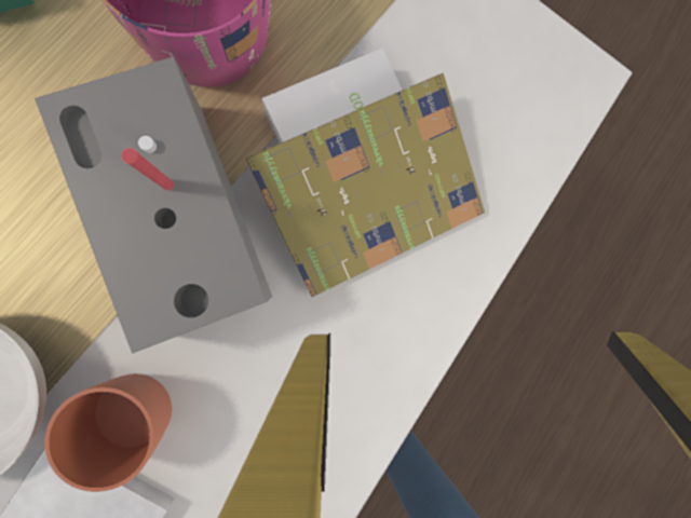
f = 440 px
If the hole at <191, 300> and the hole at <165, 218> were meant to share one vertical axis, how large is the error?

49 millimetres

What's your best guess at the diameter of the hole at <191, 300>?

19 millimetres

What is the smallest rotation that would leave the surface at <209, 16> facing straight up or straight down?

0°

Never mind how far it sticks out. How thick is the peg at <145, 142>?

8 millimetres

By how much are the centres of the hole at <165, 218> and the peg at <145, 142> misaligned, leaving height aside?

42 millimetres

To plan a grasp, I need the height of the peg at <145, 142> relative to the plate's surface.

6 millimetres

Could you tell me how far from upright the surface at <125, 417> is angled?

90°

